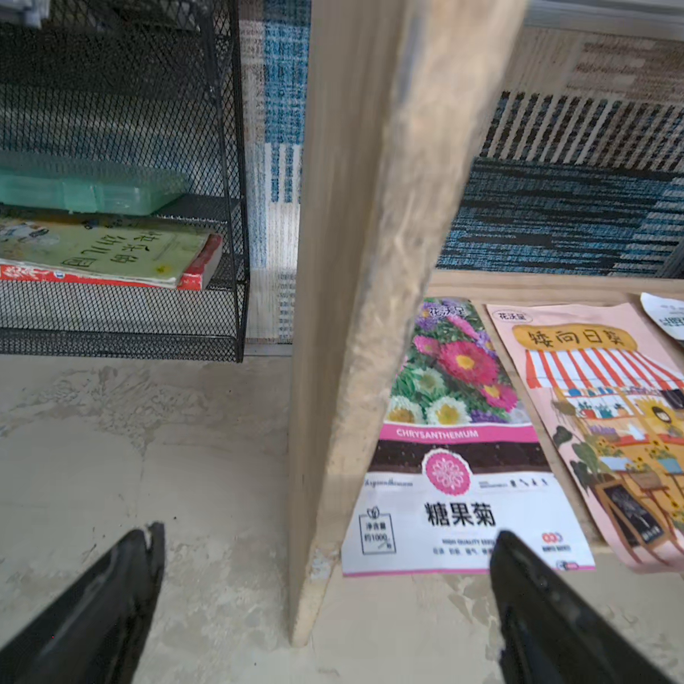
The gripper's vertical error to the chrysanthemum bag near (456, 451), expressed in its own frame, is 5 centimetres down.
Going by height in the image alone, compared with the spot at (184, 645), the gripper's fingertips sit higher.
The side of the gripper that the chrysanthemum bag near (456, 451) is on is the right.
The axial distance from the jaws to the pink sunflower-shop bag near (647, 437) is 10 centimetres.
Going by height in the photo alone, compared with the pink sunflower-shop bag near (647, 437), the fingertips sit lower.
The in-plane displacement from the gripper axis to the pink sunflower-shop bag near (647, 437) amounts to 18 centimetres to the right and 6 centimetres down.
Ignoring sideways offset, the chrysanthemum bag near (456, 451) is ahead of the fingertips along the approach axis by 9 centimetres.
